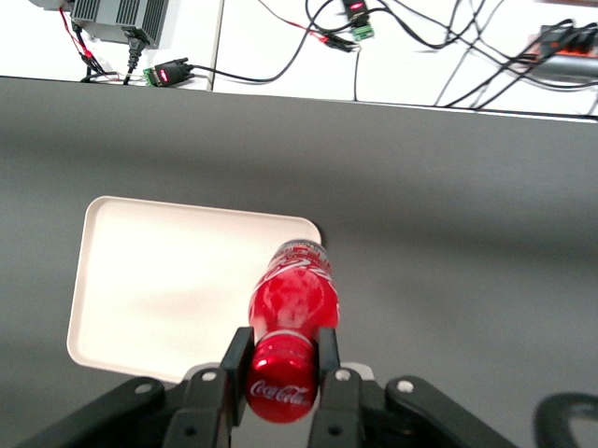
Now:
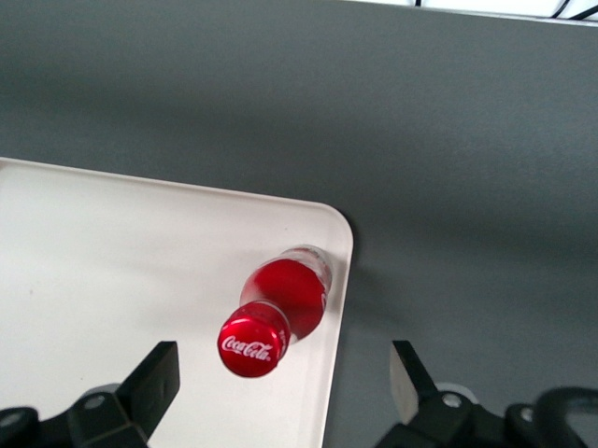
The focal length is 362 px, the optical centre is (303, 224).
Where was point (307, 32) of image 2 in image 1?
[291, 116]
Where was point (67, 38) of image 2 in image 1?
[147, 123]
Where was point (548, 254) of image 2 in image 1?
[440, 245]
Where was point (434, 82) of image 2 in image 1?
[368, 144]
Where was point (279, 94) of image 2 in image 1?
[275, 153]
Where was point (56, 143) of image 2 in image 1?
[138, 186]
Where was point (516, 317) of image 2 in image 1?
[423, 285]
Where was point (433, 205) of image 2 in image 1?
[369, 217]
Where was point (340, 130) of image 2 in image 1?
[312, 173]
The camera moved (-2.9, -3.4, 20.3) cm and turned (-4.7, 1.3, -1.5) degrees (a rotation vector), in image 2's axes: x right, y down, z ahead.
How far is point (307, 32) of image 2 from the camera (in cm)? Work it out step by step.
Same point in image 1: (291, 116)
Lens distortion: small
Without the rotation = (291, 116) rotated by (4.7, -1.3, 1.5) degrees = (286, 82)
Parallax in y = 82 - 32 = 50 px
Pixels from centre = 82 - 224 = -142 px
Depth = (focal length * move down - pixels from centre * move ahead) / parallax = (362 * (-3.4) - (-142) * 20.3) / 50 = (-1230.8 - (-2882.6)) / 50 = 1651.8 / 50 = 33.0 cm
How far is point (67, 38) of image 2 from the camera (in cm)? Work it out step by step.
Same point in image 1: (147, 123)
Lens distortion: small
Without the rotation = (147, 123) rotated by (4.7, -1.3, 1.5) degrees = (136, 85)
Parallax in x = 136 - 67 = 69 px
Pixels from centre = 136 - 303 = -167 px
Depth = (focal length * move right - pixels from centre * move ahead) / parallax = (362 * (-2.9) - (-167) * 20.3) / 69 = (-1049.8 - (-3390.1)) / 69 = 2340.3 / 69 = 33.9 cm
